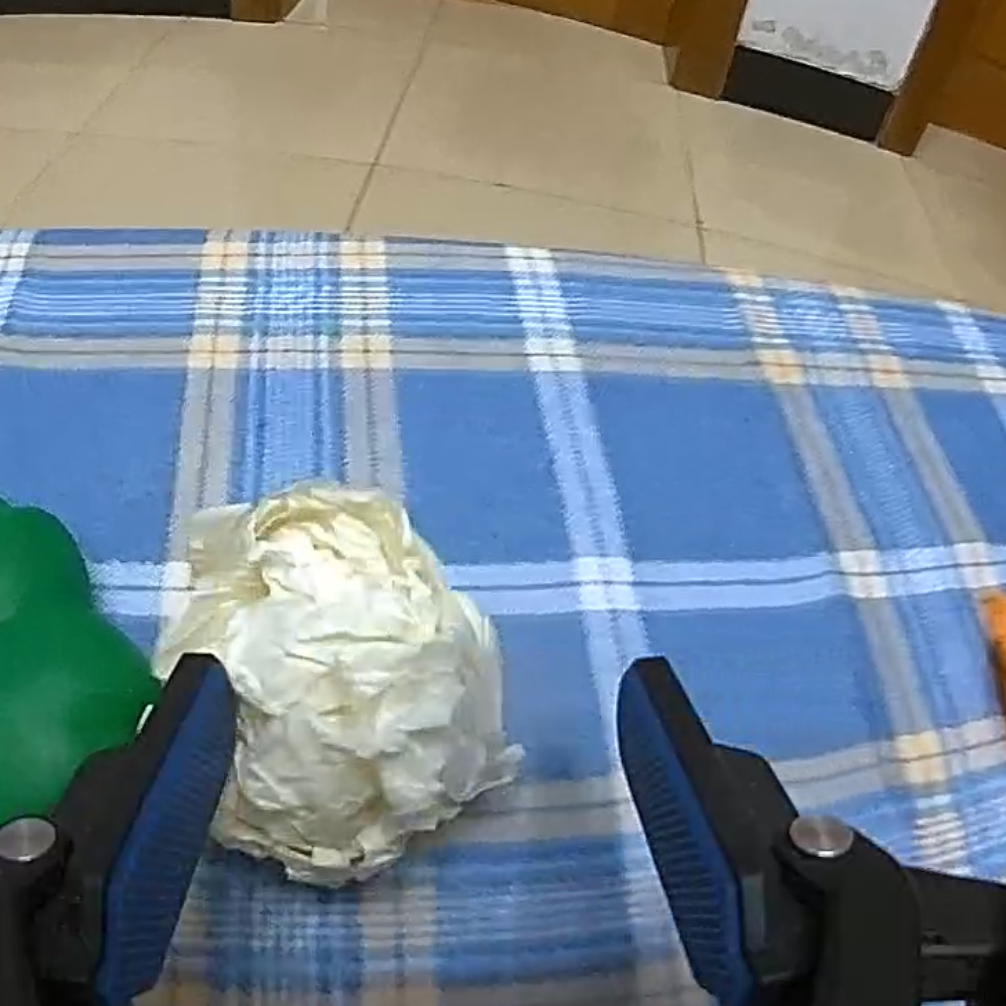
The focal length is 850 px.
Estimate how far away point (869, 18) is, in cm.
131.7
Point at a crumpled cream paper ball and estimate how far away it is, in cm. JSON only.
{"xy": [351, 676], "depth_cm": 11.7}
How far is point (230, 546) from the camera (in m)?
0.139
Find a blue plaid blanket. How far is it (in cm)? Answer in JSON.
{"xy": [724, 455], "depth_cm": 20.2}
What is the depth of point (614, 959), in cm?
12.8
